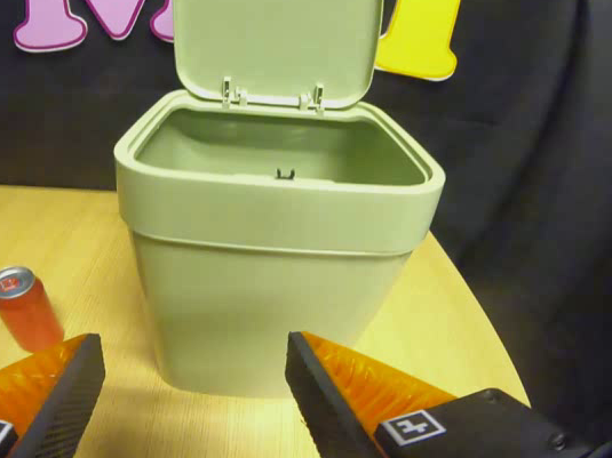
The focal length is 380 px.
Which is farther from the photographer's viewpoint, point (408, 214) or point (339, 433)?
point (408, 214)

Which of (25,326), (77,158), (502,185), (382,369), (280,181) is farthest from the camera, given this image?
(502,185)

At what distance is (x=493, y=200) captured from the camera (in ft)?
2.487

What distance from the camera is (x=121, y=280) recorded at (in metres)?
0.446

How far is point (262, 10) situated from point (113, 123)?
338 mm

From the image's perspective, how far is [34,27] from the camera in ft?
1.045

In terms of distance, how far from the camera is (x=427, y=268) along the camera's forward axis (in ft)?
1.769

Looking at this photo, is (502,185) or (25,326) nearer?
(25,326)

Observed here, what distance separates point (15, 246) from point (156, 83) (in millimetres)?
366

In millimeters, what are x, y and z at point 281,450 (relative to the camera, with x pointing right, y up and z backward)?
(-2, -234, -287)

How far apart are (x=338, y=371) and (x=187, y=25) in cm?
31.7

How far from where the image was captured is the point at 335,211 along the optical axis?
0.182 metres

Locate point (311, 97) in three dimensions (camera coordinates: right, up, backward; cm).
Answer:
(1.1, 13.9, -33.2)

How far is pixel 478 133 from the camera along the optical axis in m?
0.615

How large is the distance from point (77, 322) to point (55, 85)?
38.5 cm

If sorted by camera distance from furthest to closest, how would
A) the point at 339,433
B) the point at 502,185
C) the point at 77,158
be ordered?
1. the point at 502,185
2. the point at 77,158
3. the point at 339,433

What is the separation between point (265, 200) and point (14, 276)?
0.943 feet

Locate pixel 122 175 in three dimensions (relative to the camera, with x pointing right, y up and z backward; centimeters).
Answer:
(-9.3, 3.1, -17.1)

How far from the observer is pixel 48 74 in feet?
1.258

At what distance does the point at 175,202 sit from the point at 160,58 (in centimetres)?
36.1

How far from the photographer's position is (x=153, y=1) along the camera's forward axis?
0.346m

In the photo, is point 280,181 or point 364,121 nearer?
point 280,181

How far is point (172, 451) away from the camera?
0.866 ft
